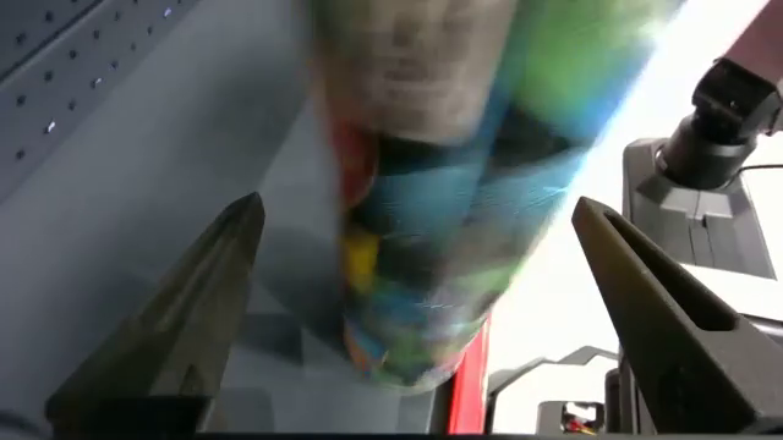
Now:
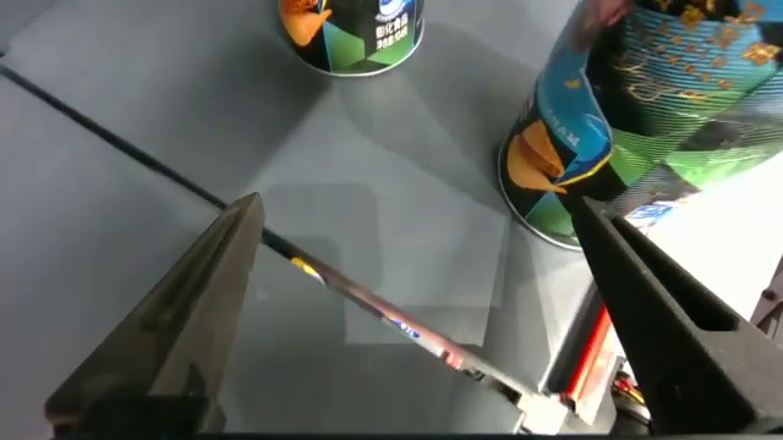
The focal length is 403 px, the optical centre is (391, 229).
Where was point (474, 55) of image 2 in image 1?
[312, 244]
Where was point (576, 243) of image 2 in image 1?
[415, 387]
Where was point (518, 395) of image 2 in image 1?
out of view
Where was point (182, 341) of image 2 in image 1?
on the gripper
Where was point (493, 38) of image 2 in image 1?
[325, 226]
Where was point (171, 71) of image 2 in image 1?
[46, 325]
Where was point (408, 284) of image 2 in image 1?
out of view
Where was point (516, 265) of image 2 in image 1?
[375, 420]
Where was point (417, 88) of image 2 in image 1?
[272, 285]
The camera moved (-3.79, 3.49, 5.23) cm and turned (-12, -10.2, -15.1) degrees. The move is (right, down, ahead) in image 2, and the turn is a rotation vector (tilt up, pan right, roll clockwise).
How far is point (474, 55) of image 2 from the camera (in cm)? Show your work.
Same point in image 1: (312, 244)
Lens distortion: small
With the camera's turn undone = (312, 244) rotated by (12, 10.2, 15.1) degrees = (393, 148)
Shift in y = 148 - 55 = 93 px
Pixels from centre = 148 - 229 = -81 px
Depth = (focal length * move down - pixels from centre * move ahead) / shift = (403 * 3.49 - (-81) * 5.23) / 93 = (1406.47 - (-423.63)) / 93 = 1830.1 / 93 = 19.7 cm
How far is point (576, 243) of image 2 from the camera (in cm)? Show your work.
Same point in image 1: (415, 387)
Lens distortion: small
With the camera's turn undone = (415, 387) rotated by (12, 10.2, 15.1) degrees = (454, 308)
Shift in x = 454 - 576 = -122 px
Pixels from centre = 454 - 391 = 63 px
Depth = (focal length * move right - pixels from centre * move ahead) / shift = (403 * (-3.79) - 63 * 5.23) / (-122) = (-1527.37 - 329.49) / (-122) = -1856.86 / (-122) = 15.2 cm
